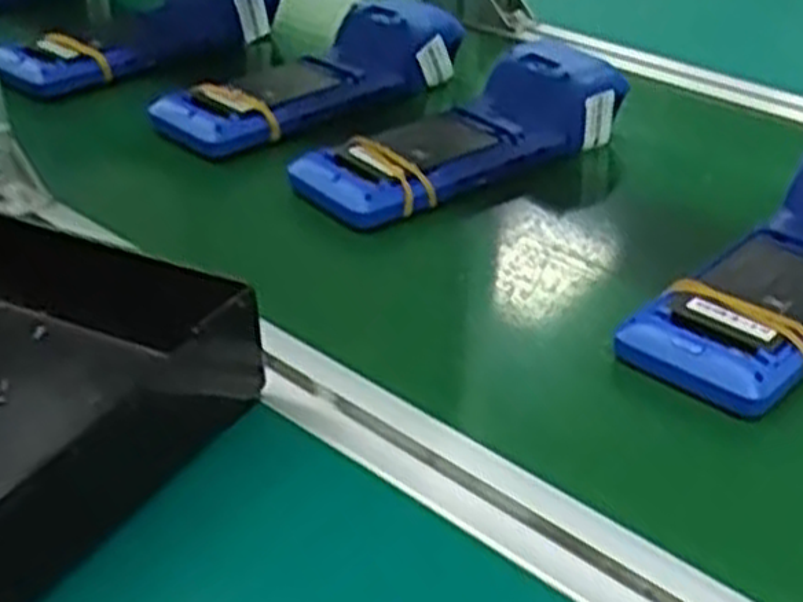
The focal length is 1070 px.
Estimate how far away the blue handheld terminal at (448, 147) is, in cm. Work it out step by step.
Opposite edges: (294, 192), (621, 72)
Actual size ≈ 22.1 cm
Size in the image = sqrt((621 - 294)^2 + (192 - 72)^2) = 348 px
Depth = focal length * actual size / size in the image = 1070 * 22.1 / 348 = 68.0 cm
